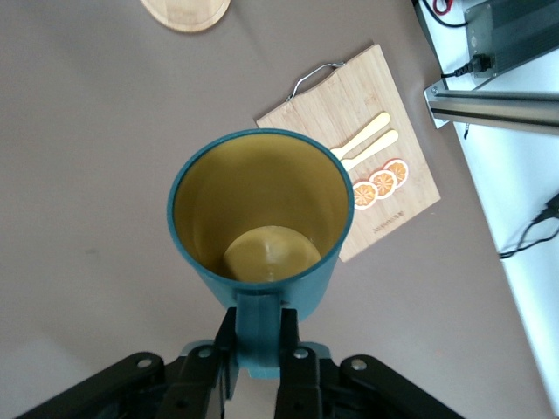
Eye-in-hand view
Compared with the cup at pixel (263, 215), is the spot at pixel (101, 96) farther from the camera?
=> Yep.
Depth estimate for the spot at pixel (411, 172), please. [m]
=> 0.650 metres.
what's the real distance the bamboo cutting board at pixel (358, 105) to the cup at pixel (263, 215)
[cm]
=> 42.8 centimetres.
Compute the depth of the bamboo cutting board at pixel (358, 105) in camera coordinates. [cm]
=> 58.0 centimetres.
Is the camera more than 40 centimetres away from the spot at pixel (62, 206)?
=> Yep.
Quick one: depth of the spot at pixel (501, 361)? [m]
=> 0.952 metres.
